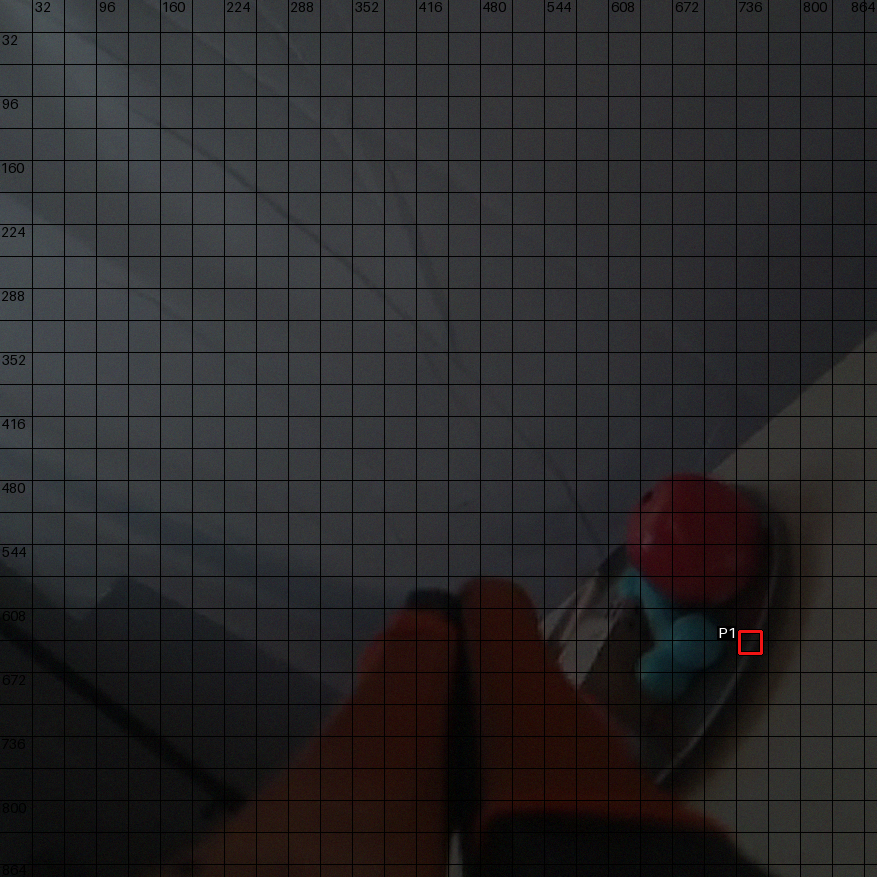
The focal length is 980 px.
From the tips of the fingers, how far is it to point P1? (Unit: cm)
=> 44.5
